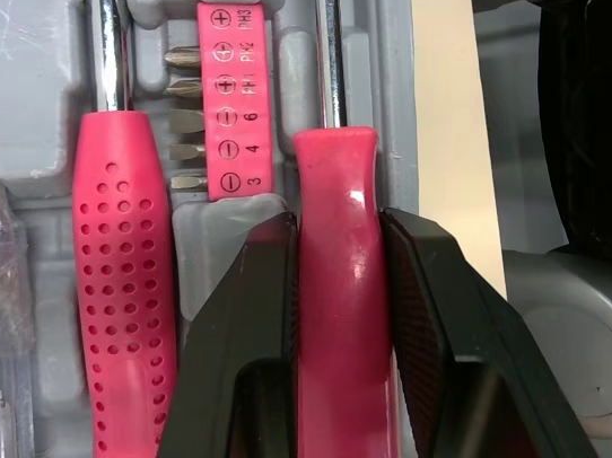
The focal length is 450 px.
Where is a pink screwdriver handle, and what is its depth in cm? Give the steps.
Pixel: (122, 232)
Edges: (77, 288), (171, 282)
Size in the image = sqrt((171 - 77)^2 + (288 - 282)^2) = 94 px
True size: about 2.2 cm
Depth = focal length * true size / size in the image = 450 * 2.2 / 94 = 10.5 cm
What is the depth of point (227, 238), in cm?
10.7
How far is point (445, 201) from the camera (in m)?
0.13
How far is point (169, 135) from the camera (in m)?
0.11
